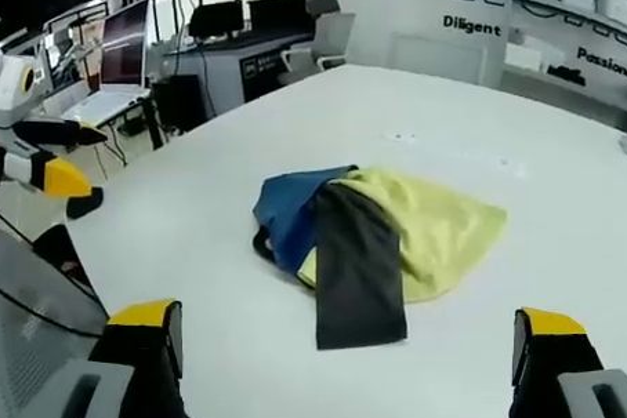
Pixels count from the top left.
### Identify whichever of the dark garment at (361, 313) and the yellow garment at (446, 231) lies farther from the camera.
The yellow garment

### Check whether the dark garment at (361, 313) measures more than 5 cm from side to side. Yes or no?
Yes

### How far is the blue cloth at (285, 207) from me, looking through this camera?
~33.6 cm

